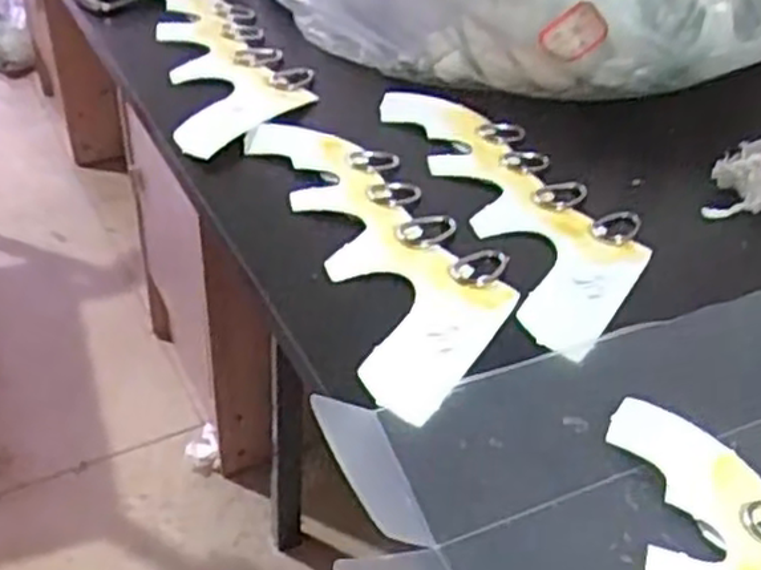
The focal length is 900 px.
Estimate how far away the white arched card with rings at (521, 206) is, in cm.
46.9
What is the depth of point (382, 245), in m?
0.44
